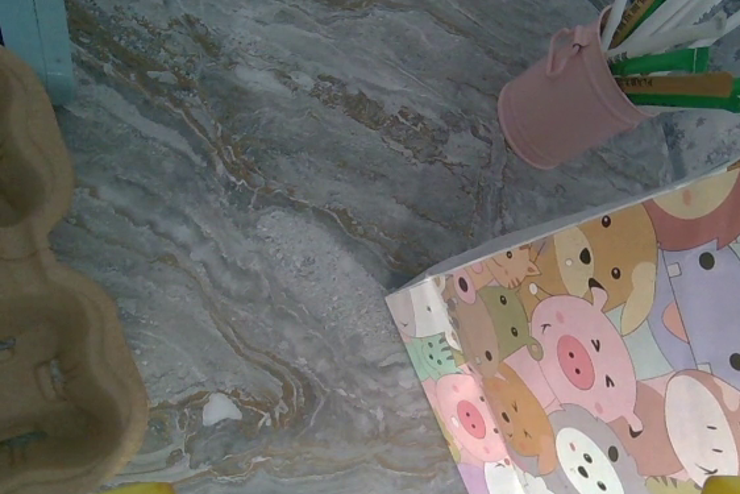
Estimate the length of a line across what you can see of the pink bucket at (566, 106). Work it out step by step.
True size ≈ 8.4 cm
Edge pixels: (546, 59), (590, 147)
Size in the image = sqrt((590 - 546)^2 + (147 - 59)^2) = 98 px
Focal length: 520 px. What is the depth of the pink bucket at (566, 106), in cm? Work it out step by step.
Depth = focal length * true size / size in the image = 520 * 8.4 / 98 = 44.6 cm
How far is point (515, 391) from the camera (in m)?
0.293
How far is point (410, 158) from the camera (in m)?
0.410
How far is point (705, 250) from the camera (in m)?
0.183
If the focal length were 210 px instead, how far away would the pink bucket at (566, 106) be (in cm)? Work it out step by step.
Depth = focal length * true size / size in the image = 210 * 8.4 / 98 = 18.0 cm
